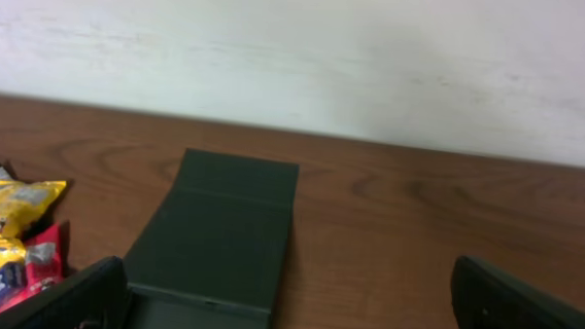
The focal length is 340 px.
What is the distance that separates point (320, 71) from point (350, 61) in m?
0.05

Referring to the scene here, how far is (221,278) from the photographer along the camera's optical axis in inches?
16.41

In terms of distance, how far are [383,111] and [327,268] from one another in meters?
0.27

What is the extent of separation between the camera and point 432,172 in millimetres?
570

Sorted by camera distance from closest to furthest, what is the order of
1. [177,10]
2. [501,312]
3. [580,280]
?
[501,312] → [177,10] → [580,280]

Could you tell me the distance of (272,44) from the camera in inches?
18.80

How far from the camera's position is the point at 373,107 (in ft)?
1.79

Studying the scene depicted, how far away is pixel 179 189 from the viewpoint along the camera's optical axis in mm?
544

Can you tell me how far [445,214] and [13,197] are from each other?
2.187 feet

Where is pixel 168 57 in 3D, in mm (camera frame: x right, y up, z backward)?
(-199, 173, -527)

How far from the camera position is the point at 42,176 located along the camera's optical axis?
556mm

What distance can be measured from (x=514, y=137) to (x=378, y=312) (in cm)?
35.9

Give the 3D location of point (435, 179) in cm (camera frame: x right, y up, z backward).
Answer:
(23.8, -2.5, -56.3)

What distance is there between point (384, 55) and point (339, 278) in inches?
12.65

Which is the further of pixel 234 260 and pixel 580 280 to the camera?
pixel 580 280

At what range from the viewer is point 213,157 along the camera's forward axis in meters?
0.58

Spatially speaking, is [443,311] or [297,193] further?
[297,193]

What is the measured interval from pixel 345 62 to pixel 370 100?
8.4cm

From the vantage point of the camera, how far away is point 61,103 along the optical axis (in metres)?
0.64

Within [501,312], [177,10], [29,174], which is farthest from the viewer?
[29,174]

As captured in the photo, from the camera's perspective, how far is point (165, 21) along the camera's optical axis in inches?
18.69

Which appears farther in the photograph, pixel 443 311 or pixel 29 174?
pixel 29 174

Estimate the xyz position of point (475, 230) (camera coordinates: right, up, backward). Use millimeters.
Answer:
(281, -102, -520)
